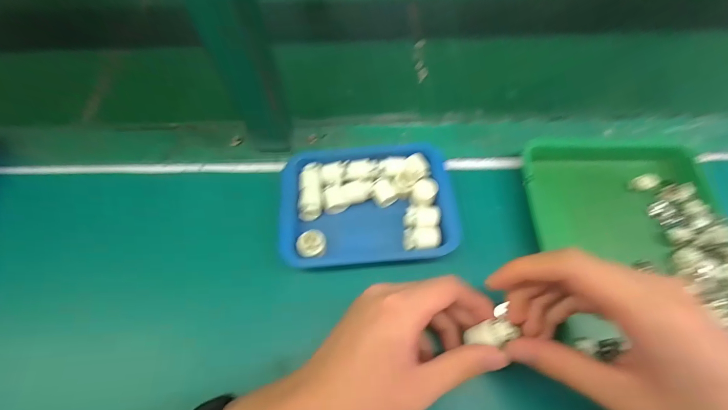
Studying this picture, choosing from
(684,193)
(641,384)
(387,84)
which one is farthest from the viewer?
(387,84)

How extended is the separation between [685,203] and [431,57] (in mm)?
307

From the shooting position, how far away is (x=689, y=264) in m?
0.278

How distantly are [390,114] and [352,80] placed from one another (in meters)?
0.065

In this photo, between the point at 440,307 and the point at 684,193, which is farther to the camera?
the point at 684,193

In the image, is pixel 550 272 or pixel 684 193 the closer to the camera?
pixel 550 272

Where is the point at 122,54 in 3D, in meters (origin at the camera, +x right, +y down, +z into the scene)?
(-0.338, -0.211, 0.466)

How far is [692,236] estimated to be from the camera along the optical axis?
29.0cm

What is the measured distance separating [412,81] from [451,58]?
0.211 feet

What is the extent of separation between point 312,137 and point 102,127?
0.817 ft

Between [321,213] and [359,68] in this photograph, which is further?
[359,68]

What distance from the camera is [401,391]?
202mm

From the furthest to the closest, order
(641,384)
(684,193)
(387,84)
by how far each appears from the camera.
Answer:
(387,84) > (684,193) > (641,384)

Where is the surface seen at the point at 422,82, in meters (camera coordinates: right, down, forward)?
(0.072, -0.153, 0.414)

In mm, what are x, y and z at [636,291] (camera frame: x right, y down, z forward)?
(140, 44, 170)

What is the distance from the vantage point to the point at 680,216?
1.001 ft

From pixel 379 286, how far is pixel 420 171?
0.438ft

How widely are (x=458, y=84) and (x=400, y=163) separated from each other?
0.162 m

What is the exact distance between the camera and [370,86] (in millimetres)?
405

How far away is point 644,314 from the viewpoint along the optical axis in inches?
6.59

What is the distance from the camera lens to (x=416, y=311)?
213 millimetres

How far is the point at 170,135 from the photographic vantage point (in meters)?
0.373

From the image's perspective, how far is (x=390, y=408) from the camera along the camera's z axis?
199mm
